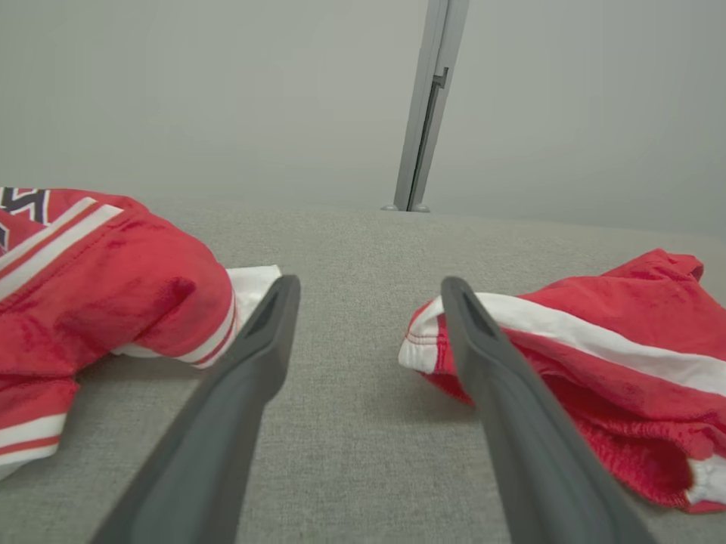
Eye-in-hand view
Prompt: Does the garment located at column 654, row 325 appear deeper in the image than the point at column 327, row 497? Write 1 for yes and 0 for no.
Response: 1

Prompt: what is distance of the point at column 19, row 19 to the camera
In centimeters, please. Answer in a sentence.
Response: The camera is separated from the point at column 19, row 19 by 54.3 centimeters.

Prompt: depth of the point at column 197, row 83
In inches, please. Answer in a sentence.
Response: The point at column 197, row 83 has a depth from the camera of 24.1 inches.

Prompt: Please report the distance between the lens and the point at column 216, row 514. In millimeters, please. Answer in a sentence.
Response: The camera is separated from the point at column 216, row 514 by 58 millimeters.

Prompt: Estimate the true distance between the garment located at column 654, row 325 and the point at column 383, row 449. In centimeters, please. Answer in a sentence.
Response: The straight-line distance between the garment located at column 654, row 325 and the point at column 383, row 449 is 20.7 centimeters.

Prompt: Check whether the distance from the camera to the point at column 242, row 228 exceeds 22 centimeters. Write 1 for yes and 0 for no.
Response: 1

